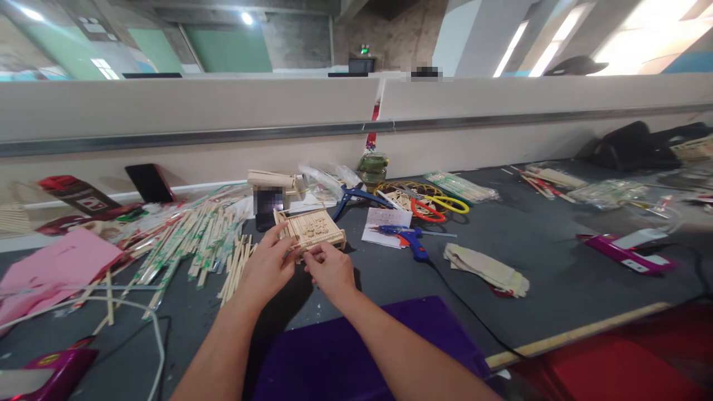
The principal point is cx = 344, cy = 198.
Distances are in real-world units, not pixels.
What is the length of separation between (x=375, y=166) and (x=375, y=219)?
0.22 m

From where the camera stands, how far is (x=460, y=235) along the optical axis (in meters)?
0.44

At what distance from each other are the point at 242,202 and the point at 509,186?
0.95 meters

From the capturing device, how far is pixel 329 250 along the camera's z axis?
310 mm

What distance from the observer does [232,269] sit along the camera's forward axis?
1.174 ft

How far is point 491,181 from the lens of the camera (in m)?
0.69

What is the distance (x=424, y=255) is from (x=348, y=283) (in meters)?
0.19

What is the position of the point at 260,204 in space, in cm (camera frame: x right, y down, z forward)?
(-22.9, 2.1, 48.2)

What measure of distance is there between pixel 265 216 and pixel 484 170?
93.7 cm

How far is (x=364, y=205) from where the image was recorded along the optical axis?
1.839ft

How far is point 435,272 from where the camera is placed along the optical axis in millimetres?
350

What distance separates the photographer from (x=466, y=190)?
1.972ft

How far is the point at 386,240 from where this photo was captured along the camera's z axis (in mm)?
421

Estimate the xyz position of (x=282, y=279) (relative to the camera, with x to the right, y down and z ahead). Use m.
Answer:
(-0.091, 0.157, 0.257)

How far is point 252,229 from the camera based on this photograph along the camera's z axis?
46.7 centimetres

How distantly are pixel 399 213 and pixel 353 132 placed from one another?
13.07 inches

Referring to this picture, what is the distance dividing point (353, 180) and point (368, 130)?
19.9 centimetres

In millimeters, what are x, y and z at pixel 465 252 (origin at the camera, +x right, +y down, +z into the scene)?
(250, 147, 361)
